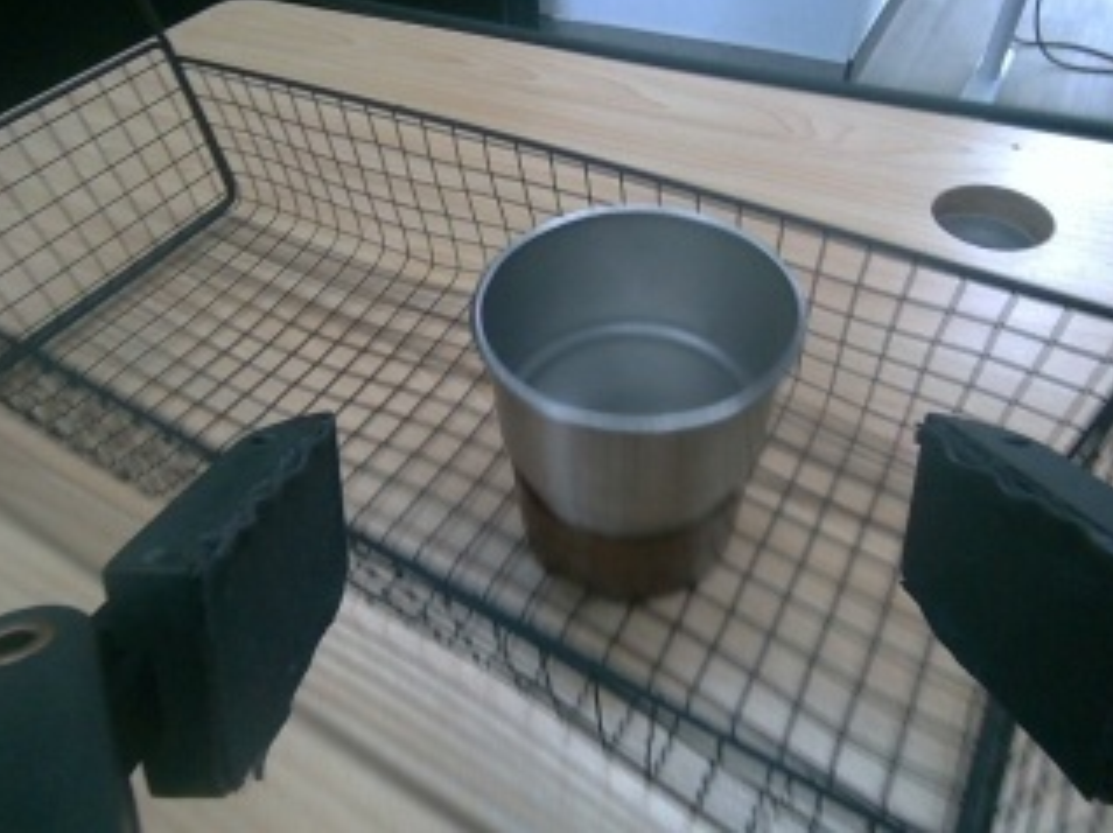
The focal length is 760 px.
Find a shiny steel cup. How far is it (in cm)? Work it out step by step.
Location: (638, 313)
Edges: (609, 212), (695, 522)
Span in pixels = sqrt((695 - 609)**2 + (522 - 212)**2) = 322 px
Real span ~ 8.6 cm
Distance = focal length * real span / span in pixels = 760 * 8.6 / 322 = 20.3 cm
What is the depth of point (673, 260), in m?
0.21
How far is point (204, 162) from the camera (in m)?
0.41
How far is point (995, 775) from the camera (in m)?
0.18
